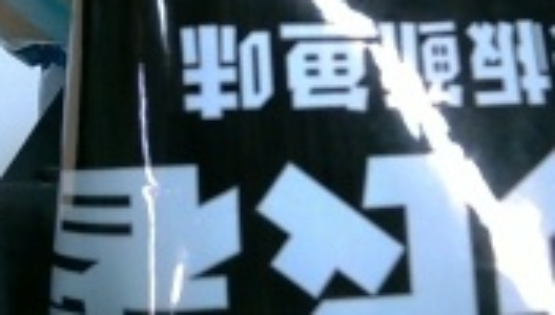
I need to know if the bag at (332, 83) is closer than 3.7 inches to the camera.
Yes
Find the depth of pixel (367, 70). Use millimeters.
60 millimeters
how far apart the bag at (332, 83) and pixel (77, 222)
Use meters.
0.026 meters
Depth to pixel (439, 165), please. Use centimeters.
6.2 centimeters
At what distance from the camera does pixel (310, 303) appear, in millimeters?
61 millimeters
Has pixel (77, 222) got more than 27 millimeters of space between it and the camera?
Yes
